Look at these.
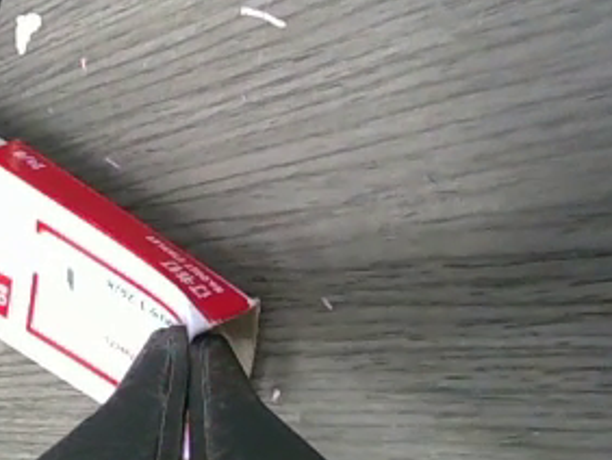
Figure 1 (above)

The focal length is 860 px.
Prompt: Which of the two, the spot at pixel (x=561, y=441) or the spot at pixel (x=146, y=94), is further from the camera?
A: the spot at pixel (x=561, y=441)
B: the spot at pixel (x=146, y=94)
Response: B

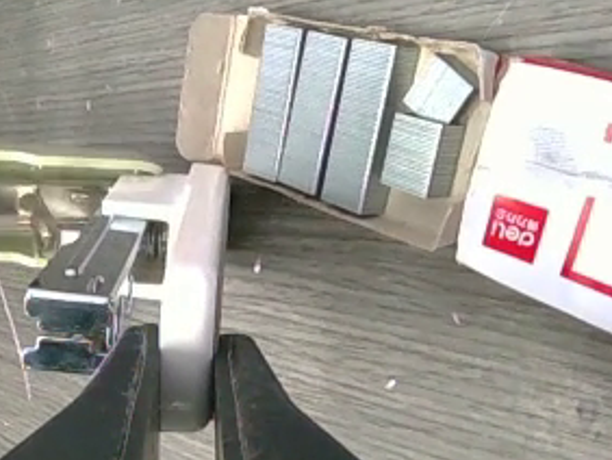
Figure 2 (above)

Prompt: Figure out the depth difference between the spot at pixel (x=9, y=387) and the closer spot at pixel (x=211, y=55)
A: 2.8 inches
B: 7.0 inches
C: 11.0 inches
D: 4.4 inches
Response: D

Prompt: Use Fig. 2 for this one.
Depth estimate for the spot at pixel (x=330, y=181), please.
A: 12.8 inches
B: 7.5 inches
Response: B

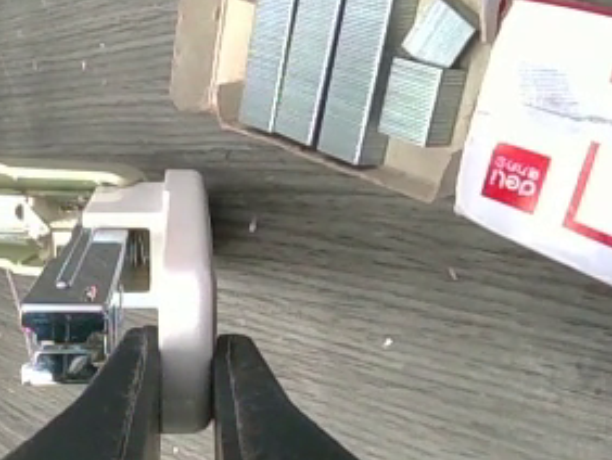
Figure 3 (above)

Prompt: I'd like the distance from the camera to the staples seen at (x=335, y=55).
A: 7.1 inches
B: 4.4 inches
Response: A

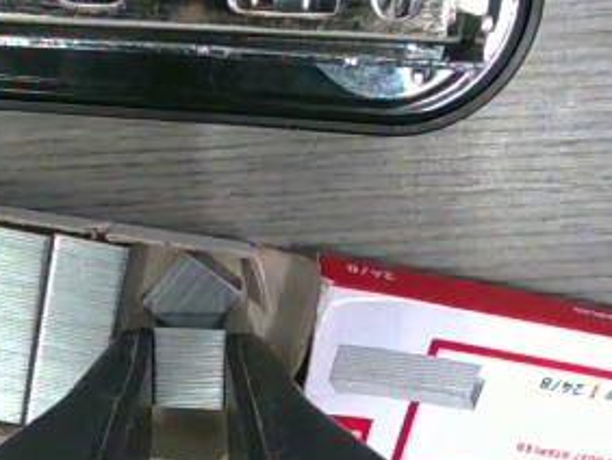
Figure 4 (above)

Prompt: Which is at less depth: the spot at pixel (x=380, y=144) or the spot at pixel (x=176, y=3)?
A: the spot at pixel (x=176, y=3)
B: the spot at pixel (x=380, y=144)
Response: A

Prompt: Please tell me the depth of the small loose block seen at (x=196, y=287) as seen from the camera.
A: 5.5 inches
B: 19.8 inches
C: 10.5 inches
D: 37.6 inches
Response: A

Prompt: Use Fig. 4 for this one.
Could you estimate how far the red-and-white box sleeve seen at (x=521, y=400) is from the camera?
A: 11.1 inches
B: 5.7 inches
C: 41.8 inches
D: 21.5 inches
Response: B

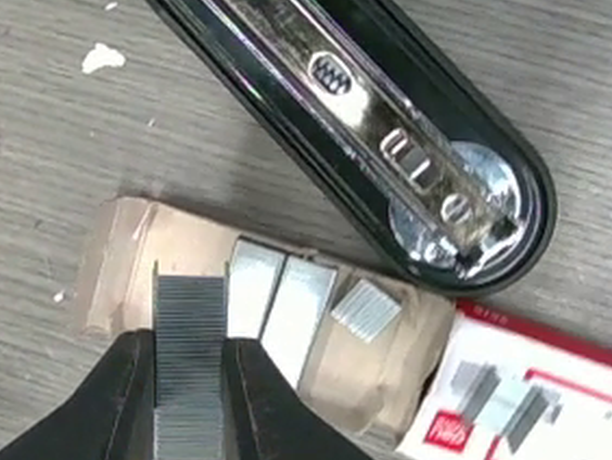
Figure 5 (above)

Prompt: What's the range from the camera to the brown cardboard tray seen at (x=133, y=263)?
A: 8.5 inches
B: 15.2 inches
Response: A

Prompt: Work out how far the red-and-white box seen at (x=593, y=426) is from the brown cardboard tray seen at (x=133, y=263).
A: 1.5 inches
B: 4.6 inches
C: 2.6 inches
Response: B

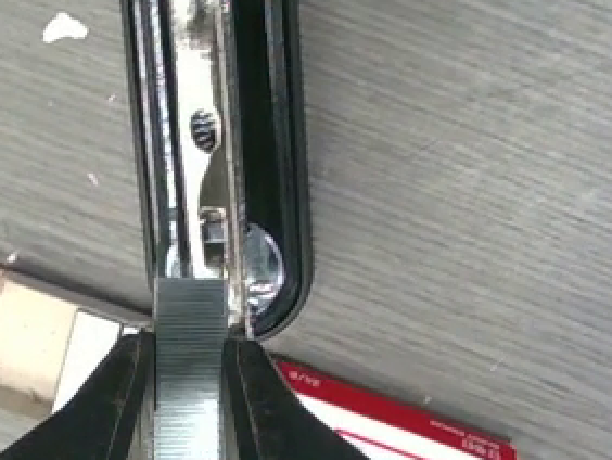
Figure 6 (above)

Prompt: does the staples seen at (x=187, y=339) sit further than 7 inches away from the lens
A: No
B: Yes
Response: A

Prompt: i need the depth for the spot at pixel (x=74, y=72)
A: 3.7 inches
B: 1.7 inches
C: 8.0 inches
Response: C

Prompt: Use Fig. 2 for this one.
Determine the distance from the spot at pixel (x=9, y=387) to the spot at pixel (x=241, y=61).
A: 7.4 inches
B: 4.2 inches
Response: A

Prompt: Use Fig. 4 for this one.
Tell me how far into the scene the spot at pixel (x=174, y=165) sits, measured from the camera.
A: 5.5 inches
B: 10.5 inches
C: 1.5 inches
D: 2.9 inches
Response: A

